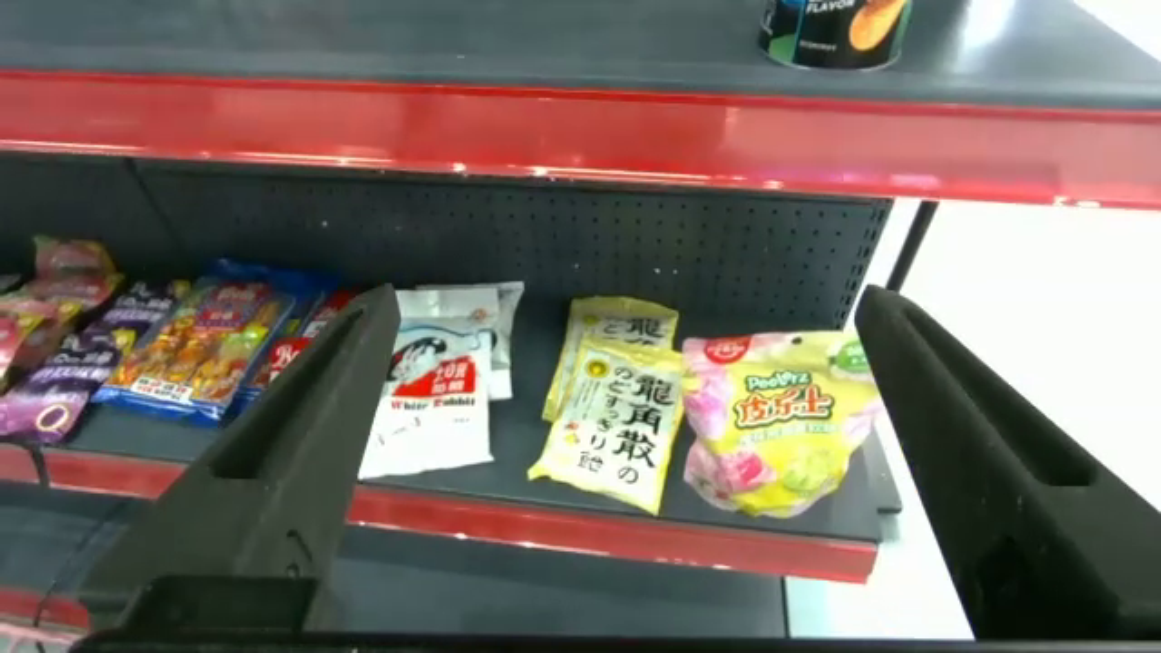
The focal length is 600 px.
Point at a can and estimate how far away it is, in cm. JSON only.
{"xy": [840, 35], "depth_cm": 25.6}
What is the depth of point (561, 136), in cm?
27.0
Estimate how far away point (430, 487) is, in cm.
59.5
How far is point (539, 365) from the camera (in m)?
0.697
